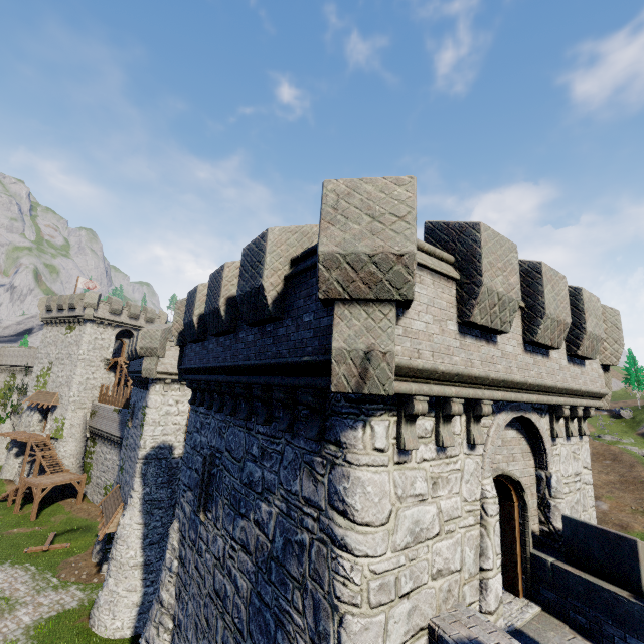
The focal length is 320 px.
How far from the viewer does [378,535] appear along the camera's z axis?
4711 millimetres

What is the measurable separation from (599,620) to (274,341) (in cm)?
835

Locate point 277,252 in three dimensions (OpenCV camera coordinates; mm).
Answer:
(-895, -1397, 6434)

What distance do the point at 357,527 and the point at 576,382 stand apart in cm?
770

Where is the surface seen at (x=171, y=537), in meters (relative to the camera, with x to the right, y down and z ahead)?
(-5.14, 7.37, 11.00)

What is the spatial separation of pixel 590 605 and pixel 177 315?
556 inches

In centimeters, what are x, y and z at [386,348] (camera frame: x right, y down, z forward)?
(90, 37, 446)

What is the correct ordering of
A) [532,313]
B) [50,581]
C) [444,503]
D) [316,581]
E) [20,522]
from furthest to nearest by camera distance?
[20,522], [50,581], [532,313], [444,503], [316,581]

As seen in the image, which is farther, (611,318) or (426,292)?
(611,318)

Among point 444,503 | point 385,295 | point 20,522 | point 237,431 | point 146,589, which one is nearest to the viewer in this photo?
point 385,295

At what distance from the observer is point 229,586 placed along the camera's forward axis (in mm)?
7285

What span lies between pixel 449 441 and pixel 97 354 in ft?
151

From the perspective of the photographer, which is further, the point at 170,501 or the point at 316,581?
the point at 170,501

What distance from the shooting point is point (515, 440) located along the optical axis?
8.06 metres

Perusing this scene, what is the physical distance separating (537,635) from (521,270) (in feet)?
24.4

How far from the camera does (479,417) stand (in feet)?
20.8

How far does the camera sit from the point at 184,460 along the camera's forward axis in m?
11.8

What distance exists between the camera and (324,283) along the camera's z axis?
465 cm

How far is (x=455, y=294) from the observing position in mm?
5828

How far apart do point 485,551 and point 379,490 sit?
304 cm

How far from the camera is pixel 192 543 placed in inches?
380

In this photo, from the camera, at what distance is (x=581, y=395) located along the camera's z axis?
904 centimetres

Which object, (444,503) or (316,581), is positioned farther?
(444,503)
